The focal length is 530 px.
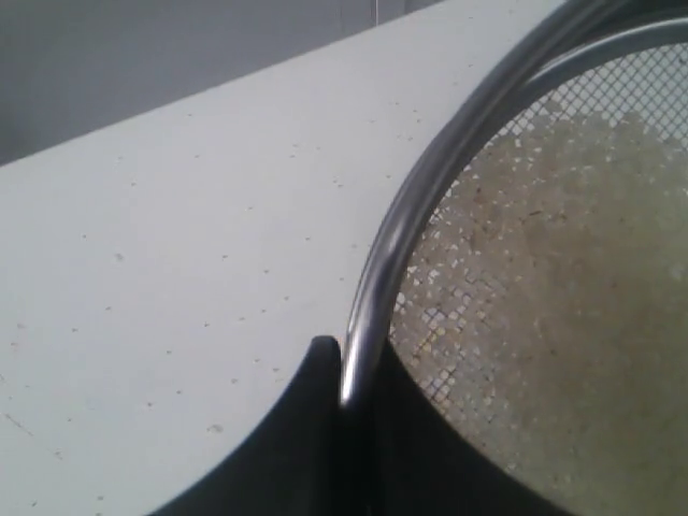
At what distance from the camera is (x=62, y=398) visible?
27.1cm

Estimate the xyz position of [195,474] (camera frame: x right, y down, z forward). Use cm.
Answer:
(-7.0, 11.3, 25.2)

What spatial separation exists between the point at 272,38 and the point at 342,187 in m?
0.135

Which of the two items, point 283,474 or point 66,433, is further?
point 66,433

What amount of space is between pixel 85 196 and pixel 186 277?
0.085 meters

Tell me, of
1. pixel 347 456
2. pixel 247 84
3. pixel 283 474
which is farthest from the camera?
pixel 247 84

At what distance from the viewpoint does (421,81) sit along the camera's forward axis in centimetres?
33.9

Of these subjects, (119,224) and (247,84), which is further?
(247,84)

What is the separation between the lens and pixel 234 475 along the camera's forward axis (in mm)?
67

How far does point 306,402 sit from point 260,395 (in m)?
0.188

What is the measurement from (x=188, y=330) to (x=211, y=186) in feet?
0.284

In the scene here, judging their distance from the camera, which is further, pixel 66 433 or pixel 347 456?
pixel 66 433

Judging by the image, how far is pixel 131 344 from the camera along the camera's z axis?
28.0 cm

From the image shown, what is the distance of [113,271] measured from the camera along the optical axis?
297mm

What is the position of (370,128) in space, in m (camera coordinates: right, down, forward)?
(0.017, -0.065, 0.325)

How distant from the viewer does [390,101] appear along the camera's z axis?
0.333 meters

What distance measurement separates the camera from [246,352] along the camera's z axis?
0.899 feet

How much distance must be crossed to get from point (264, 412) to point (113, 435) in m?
0.075

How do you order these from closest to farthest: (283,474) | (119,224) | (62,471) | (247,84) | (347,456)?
(283,474) → (347,456) → (62,471) → (119,224) → (247,84)

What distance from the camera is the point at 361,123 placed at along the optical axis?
32.8 cm

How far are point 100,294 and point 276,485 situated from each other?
25.9 centimetres

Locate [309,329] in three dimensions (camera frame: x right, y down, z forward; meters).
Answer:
(-0.018, 0.050, 0.276)

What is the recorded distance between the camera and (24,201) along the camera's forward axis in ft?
1.045
